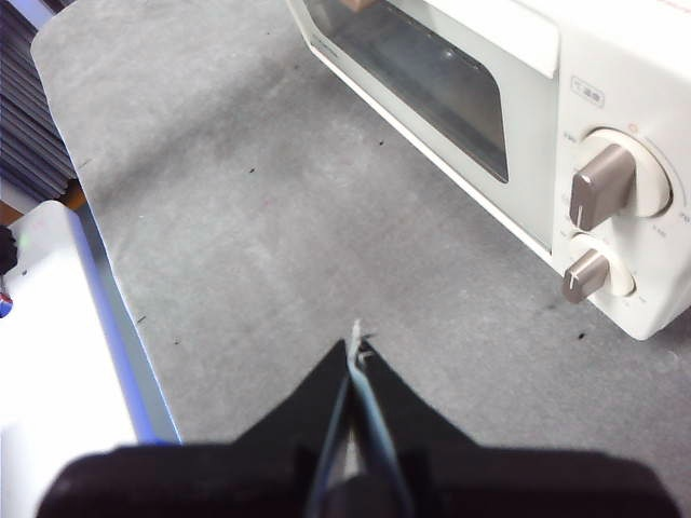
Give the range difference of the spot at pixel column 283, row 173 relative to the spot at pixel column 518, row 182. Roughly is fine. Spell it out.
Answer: Eighteen centimetres.
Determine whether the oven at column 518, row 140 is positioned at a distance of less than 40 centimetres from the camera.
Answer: Yes.
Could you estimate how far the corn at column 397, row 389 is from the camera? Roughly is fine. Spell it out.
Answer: Can't see any corn.
